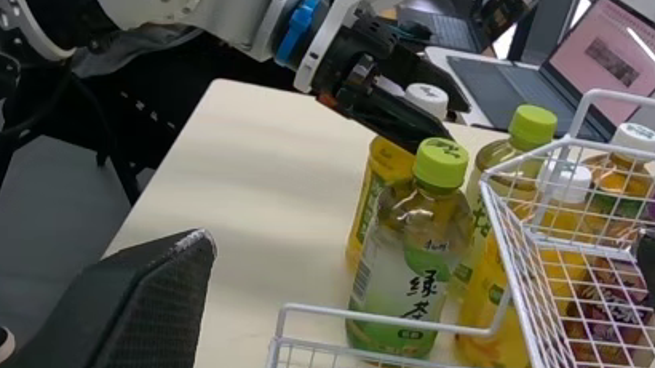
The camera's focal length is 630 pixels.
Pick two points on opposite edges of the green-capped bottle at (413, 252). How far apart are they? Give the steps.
Real size: about 13.7 cm
Opposite edges: (382, 353), (449, 141)
Apparent size = sqrt((449 - 382)^2 + (353 - 141)^2) = 222 px
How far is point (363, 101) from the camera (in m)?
0.384
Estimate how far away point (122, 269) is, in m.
0.076
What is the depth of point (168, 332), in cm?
8.1
